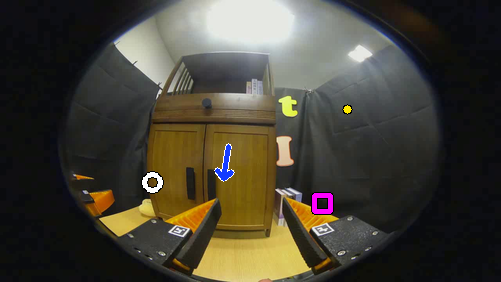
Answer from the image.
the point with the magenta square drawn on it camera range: 73.5 centimeters
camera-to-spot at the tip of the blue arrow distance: 46.9 centimeters
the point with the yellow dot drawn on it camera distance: 67.3 centimeters
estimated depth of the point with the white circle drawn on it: 43.3 centimeters
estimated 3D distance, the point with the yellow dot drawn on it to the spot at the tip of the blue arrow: 93.0 centimeters
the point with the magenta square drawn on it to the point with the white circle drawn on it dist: 109.2 centimeters
